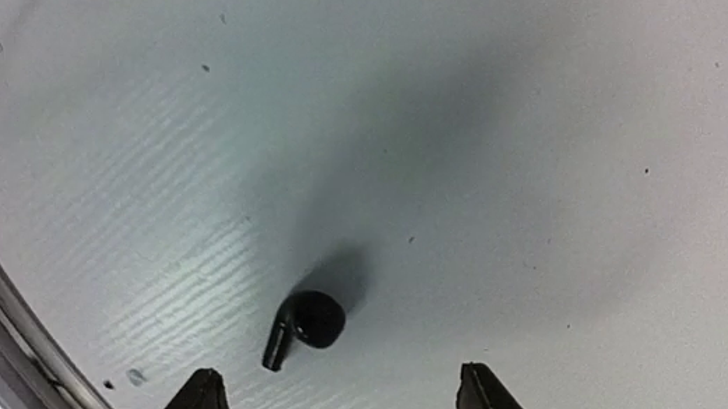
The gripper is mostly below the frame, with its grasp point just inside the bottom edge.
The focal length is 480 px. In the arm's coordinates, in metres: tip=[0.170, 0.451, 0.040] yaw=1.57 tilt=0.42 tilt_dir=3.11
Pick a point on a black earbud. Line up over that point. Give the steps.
Black earbud: at (309, 317)
Where the gripper would land: (340, 329)
Gap right in the image ≈ -0.008 m
Gap up in the image ≈ 0.004 m
Image right, in the arm's axes = (cos(yaw), sin(yaw)) = (cos(1.57), sin(1.57)) = (0.001, 1.000)
Image up, in the arm's axes = (-sin(yaw), cos(yaw)) = (-1.000, 0.001)
Move = gap right × image right + gap up × image up = -0.008 × (0.001, 1.000) + 0.004 × (-1.000, 0.001) = (-0.004, -0.008) m
Target = tip + move = (0.170, 0.451) + (-0.004, -0.008) = (0.166, 0.443) m
Length of the move = √((-0.004)² + (-0.008)²) = 0.009 m
Already lined up (within 0.02 m)? 0.009 < 0.02, so yes
